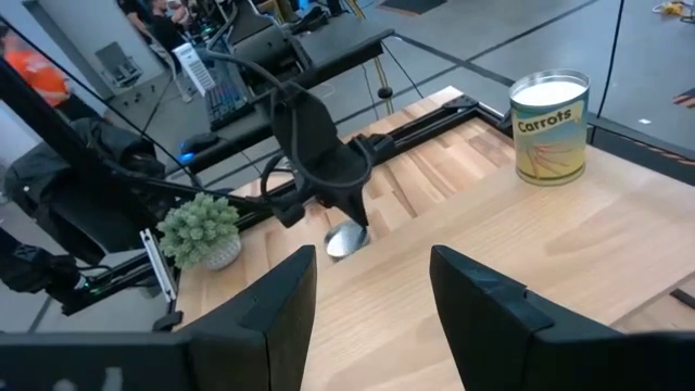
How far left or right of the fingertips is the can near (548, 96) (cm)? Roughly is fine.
Right by 18 cm
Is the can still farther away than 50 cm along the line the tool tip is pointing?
No
